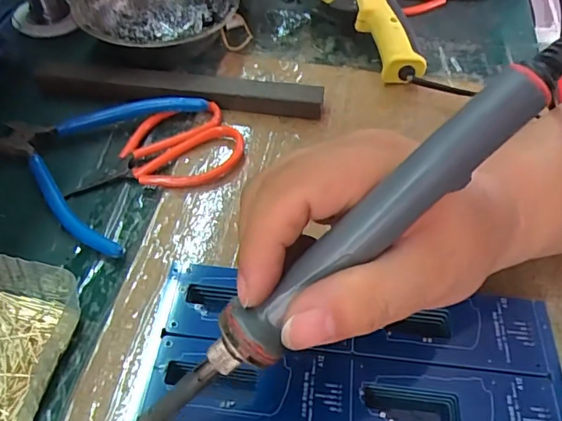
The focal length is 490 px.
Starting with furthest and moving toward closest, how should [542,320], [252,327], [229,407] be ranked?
[542,320], [229,407], [252,327]

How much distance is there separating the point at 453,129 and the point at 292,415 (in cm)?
13.7

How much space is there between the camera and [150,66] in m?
0.387

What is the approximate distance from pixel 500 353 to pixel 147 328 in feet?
0.579

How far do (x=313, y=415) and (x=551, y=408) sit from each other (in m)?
0.105

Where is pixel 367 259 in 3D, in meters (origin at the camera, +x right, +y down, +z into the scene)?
(0.030, 0.017, 0.171)

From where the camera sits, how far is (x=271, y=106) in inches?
13.91

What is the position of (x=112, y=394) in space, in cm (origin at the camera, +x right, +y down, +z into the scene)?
(-8.1, 8.9, 23.8)

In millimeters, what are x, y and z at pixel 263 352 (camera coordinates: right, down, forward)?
(-6, 49, 172)

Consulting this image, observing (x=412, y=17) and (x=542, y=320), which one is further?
(x=412, y=17)

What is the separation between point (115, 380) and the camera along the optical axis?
9.53 inches

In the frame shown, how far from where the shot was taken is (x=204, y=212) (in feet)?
1.000

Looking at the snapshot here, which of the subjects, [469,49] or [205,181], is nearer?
[205,181]

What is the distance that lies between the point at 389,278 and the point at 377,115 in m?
0.226

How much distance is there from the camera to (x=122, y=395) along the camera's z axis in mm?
237

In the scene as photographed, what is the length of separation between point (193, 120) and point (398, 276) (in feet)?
0.789

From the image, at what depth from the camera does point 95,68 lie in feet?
1.234

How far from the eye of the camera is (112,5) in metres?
0.420

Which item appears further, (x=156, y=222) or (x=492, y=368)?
(x=156, y=222)

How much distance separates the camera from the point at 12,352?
0.244 m

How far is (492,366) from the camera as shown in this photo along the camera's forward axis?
0.754ft

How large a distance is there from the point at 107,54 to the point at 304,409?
305mm

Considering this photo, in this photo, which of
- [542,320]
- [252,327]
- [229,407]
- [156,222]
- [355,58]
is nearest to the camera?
[252,327]
